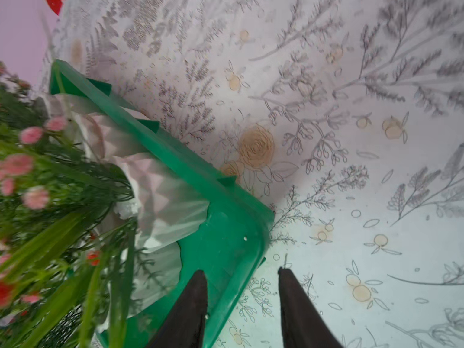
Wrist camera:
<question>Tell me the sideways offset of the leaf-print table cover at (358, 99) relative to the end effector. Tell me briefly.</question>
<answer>Approximately 3.4 inches right.</answer>
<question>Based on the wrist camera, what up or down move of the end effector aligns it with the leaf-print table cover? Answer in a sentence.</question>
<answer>Nudge it 2.4 inches up.</answer>
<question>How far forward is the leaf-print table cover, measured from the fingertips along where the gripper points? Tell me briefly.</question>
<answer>Something like 3.8 inches.</answer>
